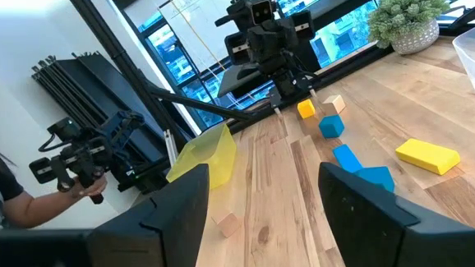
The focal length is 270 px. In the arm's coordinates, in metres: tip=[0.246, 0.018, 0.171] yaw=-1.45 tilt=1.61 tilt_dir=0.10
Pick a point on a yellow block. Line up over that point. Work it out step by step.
Yellow block: at (436, 158)
Going straight down, the gripper lands: below the picture
Offset right in the picture: about 0.146 m
Offset up in the picture: about 0.176 m
Picture right, in the arm's axes = (cos(yaw), sin(yaw)) = (cos(-1.45), sin(-1.45)) = (0.121, -0.993)
Picture up, in the arm's axes = (-sin(yaw), cos(yaw)) = (0.993, 0.121)
Move = offset right * picture right + offset up * picture up = 0.146 * (0.121, -0.993) + 0.176 * (0.993, 0.121) = (0.192, -0.124) m
Goal = tip + move = (0.246, 0.018) + (0.192, -0.124) = (0.438, -0.106) m
Length of the move = sqrt(0.192^2 + (-0.124)^2) = 0.229 m
Lined up before moving (within 0.02 m)? 0.229 >= 0.02, so no
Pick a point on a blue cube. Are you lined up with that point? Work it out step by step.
Blue cube: at (330, 126)
Going straight down, the gripper lands: below the picture
Offset right in the picture: about 0.083 m
Offset up in the picture: about 0.351 m
Picture right, in the arm's axes = (cos(yaw), sin(yaw)) = (cos(-1.45), sin(-1.45)) = (0.121, -0.993)
Picture up, in the arm's axes = (-sin(yaw), cos(yaw)) = (0.993, 0.121)
Move = offset right * picture right + offset up * picture up = 0.083 * (0.121, -0.993) + 0.351 * (0.993, 0.121) = (0.359, -0.040) m
Goal = tip + move = (0.246, 0.018) + (0.359, -0.040) = (0.605, -0.022) m
Length of the move = sqrt(0.359^2 + (-0.040)^2) = 0.361 m
Lined up (within 0.02 m)? 0.361 >= 0.02, so no
